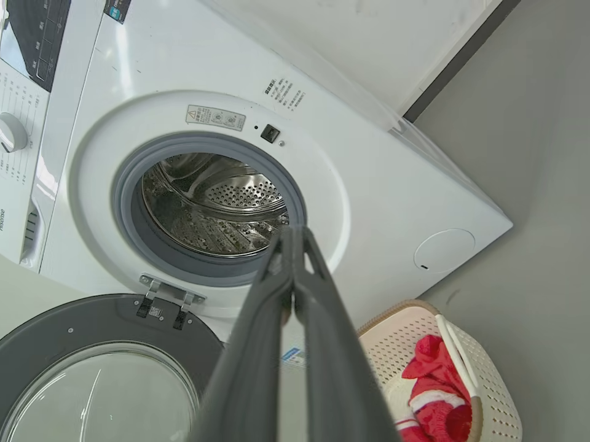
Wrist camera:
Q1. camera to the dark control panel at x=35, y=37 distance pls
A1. 35.9 cm

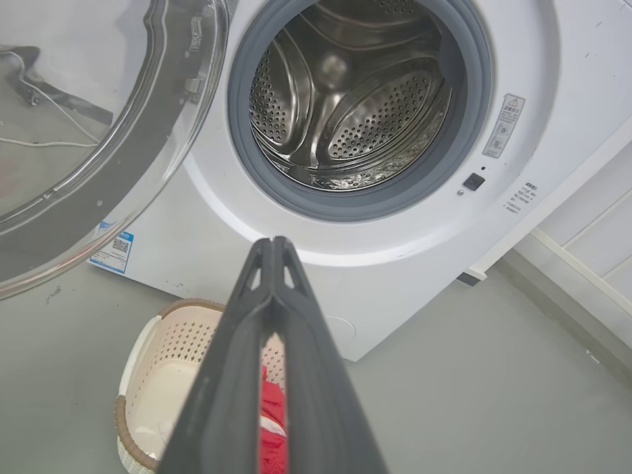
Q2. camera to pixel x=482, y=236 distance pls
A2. 54.1 cm

